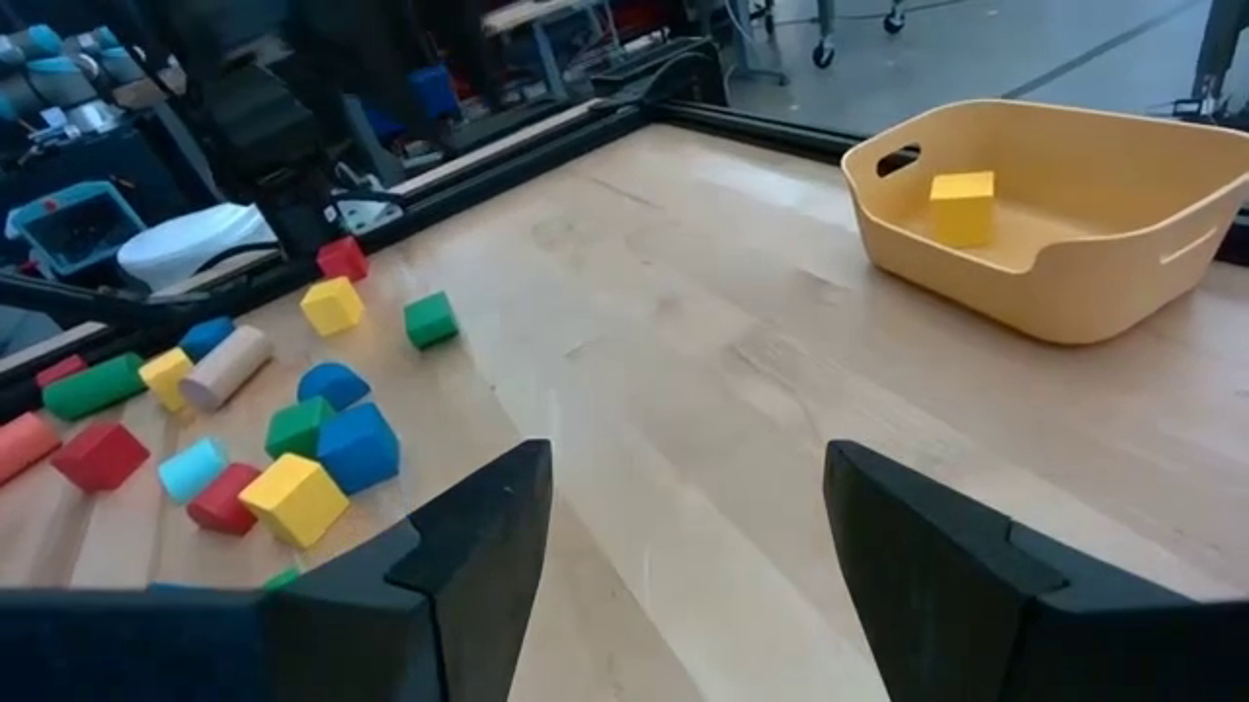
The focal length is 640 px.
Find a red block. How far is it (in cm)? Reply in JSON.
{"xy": [98, 459], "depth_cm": 37.8}
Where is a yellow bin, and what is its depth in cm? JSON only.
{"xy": [1121, 186], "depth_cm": 29.7}
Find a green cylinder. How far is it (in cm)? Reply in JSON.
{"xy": [106, 383], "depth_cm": 46.5}
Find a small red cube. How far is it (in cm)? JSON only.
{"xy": [67, 367], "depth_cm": 49.2}
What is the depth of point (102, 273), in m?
2.025
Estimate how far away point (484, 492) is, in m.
0.084
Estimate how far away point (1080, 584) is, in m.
0.061
